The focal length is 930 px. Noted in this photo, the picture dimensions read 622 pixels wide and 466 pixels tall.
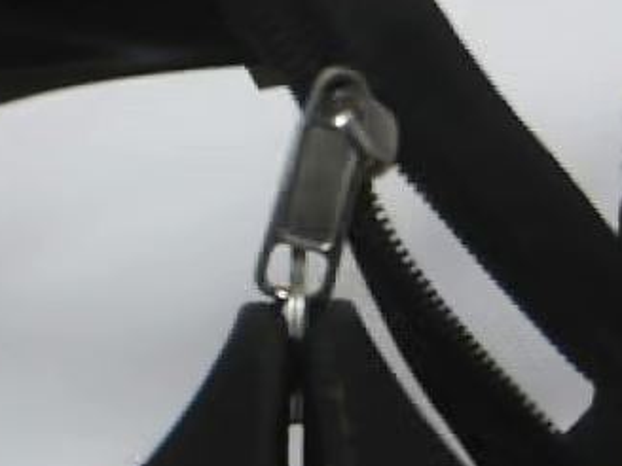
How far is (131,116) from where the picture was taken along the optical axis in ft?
1.495

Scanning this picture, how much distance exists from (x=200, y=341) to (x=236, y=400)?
28.4 cm

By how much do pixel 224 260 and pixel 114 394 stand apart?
69 mm

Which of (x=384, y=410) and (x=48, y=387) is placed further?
(x=48, y=387)

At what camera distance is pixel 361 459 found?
8.3cm

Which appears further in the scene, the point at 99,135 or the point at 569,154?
the point at 99,135

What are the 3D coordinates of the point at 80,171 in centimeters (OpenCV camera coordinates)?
(-11.1, -3.0, 44.6)

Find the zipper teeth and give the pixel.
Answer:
(457, 338)

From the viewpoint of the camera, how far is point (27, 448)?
37.4 cm

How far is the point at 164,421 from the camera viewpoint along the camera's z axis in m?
0.360

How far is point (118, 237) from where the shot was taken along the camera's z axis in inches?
16.39

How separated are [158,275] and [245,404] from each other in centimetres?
31.1

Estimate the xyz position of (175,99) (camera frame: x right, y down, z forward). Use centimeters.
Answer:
(-6.6, -6.6, 45.3)

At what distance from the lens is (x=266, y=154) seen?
0.416m

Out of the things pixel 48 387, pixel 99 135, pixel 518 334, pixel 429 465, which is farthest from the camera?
pixel 99 135

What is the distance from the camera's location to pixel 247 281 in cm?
38.2

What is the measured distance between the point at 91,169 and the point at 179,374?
12.6 cm

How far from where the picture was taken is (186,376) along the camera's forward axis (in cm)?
36.7
